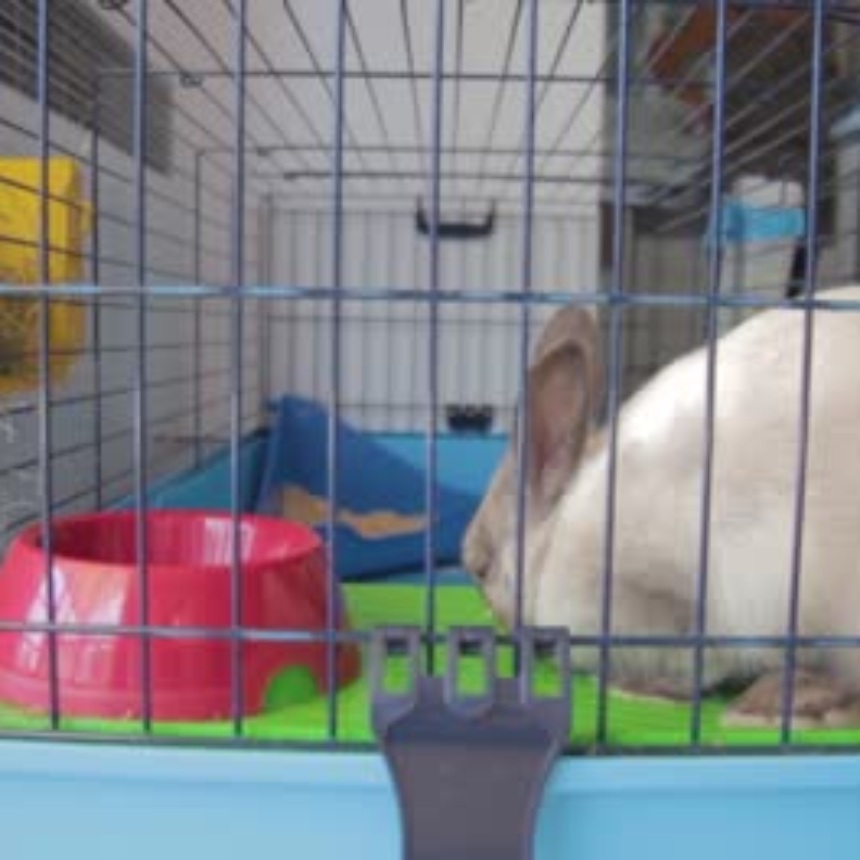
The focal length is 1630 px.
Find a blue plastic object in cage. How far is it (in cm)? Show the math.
Location: (359, 493)
Edge pixels: (268, 441), (457, 555)
Size in pixels = √((457 − 268)² + (555 − 441)²) = 221 px
True size ≈ 16.5 cm
Depth = focal length × true size / size in pixels = 1630 × 16.5 / 221 = 121.7 cm
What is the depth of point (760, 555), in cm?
60.6
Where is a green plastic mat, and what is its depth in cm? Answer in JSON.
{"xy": [353, 705], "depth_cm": 57.7}
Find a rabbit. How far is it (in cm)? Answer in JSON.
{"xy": [829, 513], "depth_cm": 59.7}
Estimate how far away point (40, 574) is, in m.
0.558
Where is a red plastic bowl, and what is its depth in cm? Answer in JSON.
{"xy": [171, 604], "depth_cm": 54.9}
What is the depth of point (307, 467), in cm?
123.4
